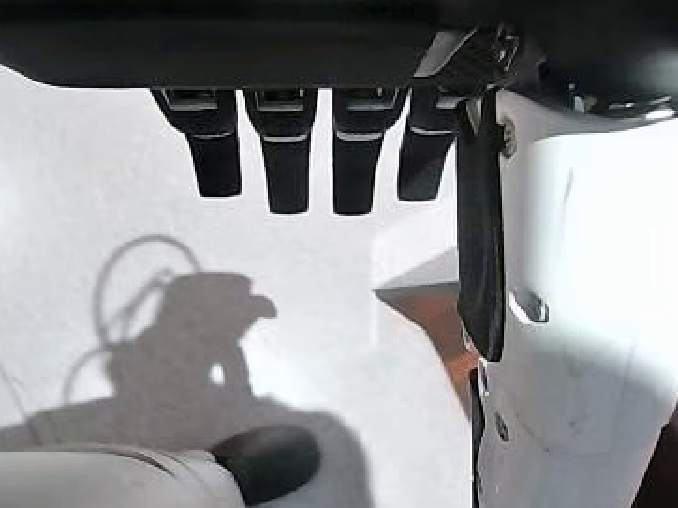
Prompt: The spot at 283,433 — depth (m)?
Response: 0.601 m

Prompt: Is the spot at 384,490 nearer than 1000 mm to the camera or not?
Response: Yes

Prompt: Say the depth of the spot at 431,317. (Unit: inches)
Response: 26.3 in

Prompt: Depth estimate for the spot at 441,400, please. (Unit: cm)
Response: 65.1 cm

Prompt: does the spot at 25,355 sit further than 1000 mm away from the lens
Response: No

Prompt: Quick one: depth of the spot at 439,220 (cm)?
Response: 69.9 cm

